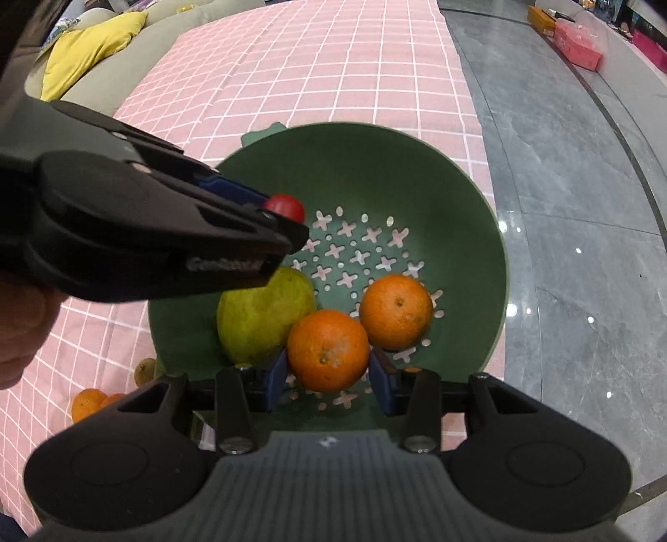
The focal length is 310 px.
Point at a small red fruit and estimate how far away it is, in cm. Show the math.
Position in the image: (288, 206)
Endpoints: (269, 199), (305, 214)
Size in the image = sqrt((305 - 269)^2 + (214 - 199)^2) = 39 px
Real size: about 2.3 cm
Distance = focal length * real size / size in the image = 310 * 2.3 / 39 = 18.3 cm
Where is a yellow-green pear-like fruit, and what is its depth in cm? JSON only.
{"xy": [259, 321], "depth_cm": 16.8}
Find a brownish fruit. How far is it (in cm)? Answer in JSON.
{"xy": [144, 370], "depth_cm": 20.8}
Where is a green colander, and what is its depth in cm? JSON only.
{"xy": [417, 166], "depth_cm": 18.5}
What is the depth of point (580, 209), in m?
0.65
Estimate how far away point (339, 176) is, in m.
0.22
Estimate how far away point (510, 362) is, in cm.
55.4
